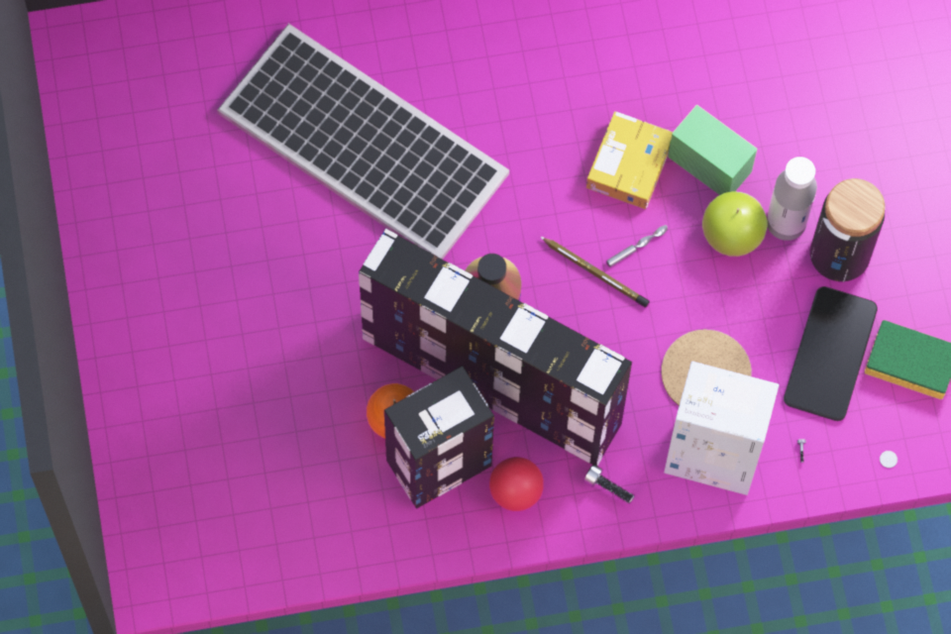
> Let me know whether the box @ (439, 437) is farther from the camera than 510 cm. Yes or no?
no
> Would you say the ball @ (516, 483) lies more than 790 cm from where the camera is? Yes or no?
no
> Give the depth of pixel (846, 336) relative to the camera. Measure in centimetres. Reply in plain English.
I'd estimate 338 cm.
> Depth reading at pixel (803, 110)? Measure in centimetres. Reply in plain English.
348 cm or so.
